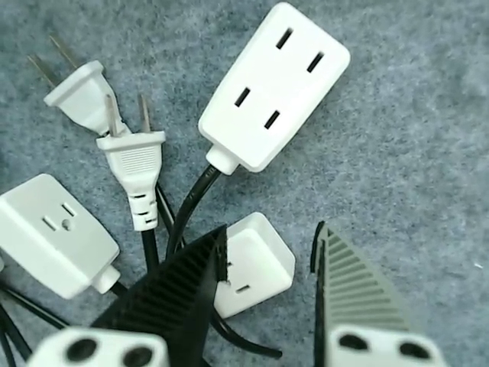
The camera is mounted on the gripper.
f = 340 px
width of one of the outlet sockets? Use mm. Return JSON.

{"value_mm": 29}

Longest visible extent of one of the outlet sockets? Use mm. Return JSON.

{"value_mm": 55}

